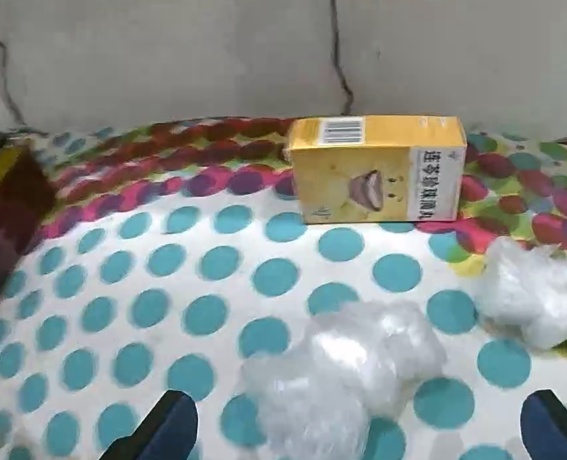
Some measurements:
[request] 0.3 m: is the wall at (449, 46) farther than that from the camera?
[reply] no
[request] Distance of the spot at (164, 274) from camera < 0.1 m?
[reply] no
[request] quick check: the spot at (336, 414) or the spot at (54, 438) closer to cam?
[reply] the spot at (336, 414)
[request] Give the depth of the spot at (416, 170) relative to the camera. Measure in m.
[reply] about 0.191 m
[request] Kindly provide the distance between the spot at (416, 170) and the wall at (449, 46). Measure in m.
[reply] about 0.123 m
